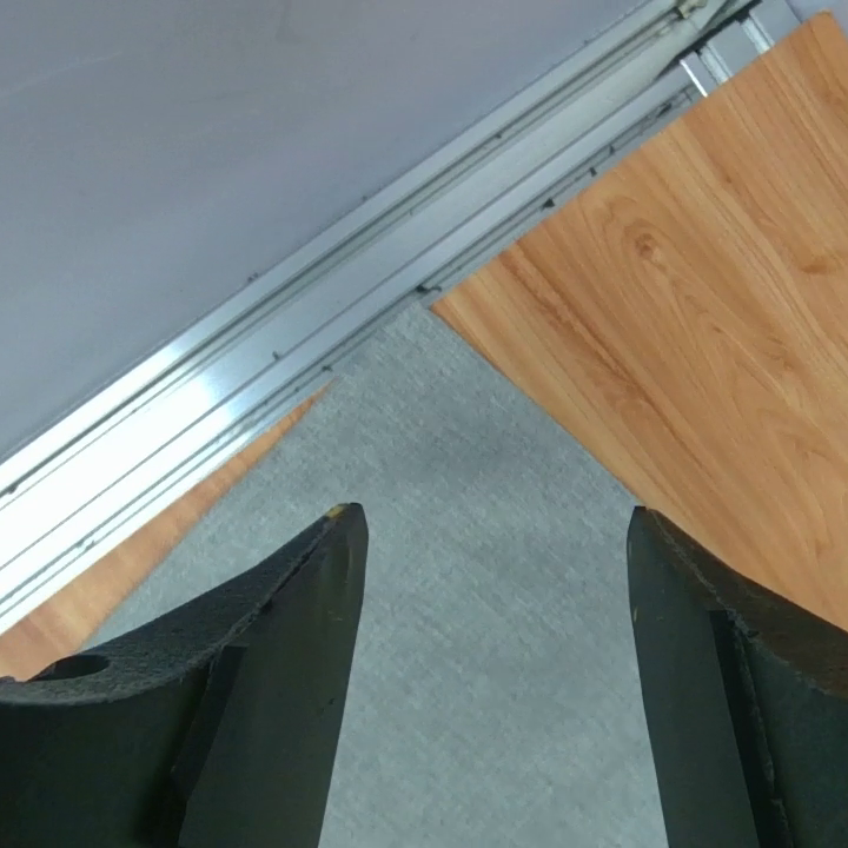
Robot self-check: advance 2.5 inches in gripper direction; still short of the aluminium rail seen at x=269, y=352? Yes or no? -> Yes
hmm, the aluminium rail seen at x=269, y=352... left of my hand or right? -> Left
